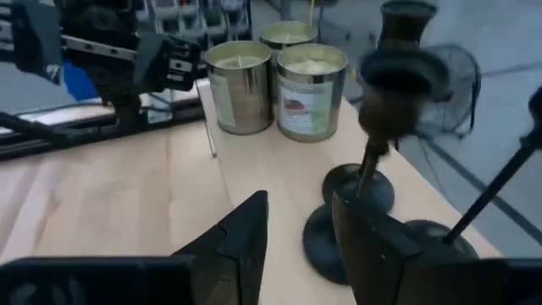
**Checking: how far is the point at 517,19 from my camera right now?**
approximately 3.403 meters

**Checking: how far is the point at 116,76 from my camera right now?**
approximately 0.277 meters

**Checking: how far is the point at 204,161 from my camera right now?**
approximately 0.520 meters

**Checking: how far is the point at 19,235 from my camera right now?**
approximately 0.414 meters

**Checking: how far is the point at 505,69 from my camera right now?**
approximately 2.495 meters

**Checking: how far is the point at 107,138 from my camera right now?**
approximately 0.571 meters

